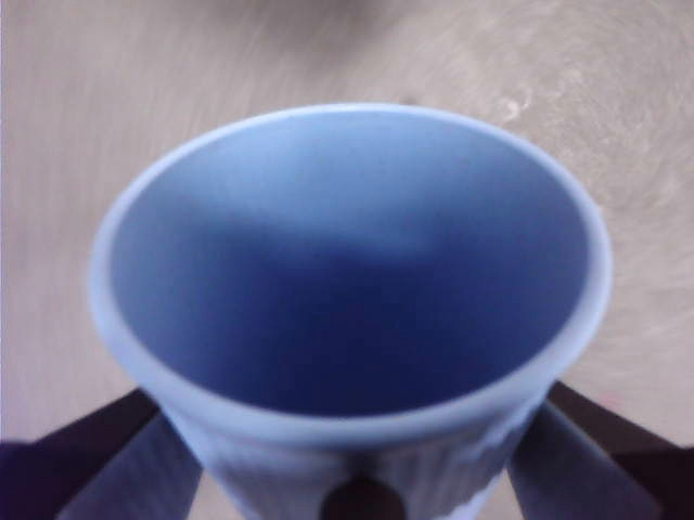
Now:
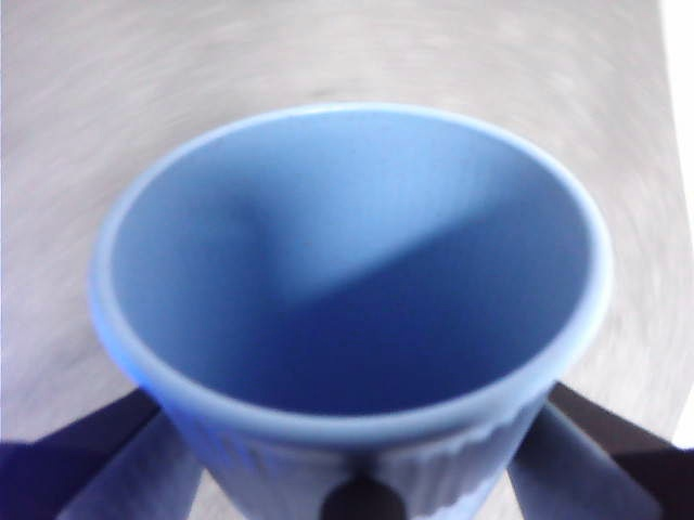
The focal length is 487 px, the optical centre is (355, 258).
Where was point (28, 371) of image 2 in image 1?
hidden
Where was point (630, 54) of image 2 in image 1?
out of view
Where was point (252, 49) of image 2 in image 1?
[333, 67]
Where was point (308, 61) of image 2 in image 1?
[401, 66]
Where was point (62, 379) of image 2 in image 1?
hidden
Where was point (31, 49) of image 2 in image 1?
[110, 113]
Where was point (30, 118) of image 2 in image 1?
[115, 179]
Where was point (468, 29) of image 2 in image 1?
out of view
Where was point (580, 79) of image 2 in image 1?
out of view
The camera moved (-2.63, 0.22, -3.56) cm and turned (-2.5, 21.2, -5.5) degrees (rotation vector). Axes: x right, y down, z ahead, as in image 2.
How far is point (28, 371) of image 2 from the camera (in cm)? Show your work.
Same point in image 1: hidden, so can't triangulate
Depth by eye: about 16.7 cm
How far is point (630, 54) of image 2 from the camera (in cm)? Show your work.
Same point in image 1: out of view, so can't triangulate
Depth by eye: about 52.4 cm
